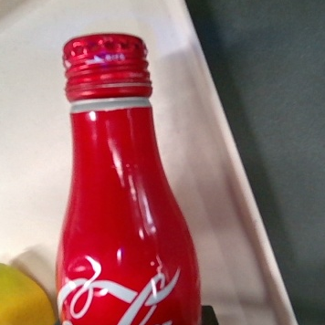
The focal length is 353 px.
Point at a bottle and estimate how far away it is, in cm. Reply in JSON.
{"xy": [121, 236], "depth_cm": 9.8}
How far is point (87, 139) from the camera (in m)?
0.099
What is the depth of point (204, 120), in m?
0.159
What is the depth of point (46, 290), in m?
0.208
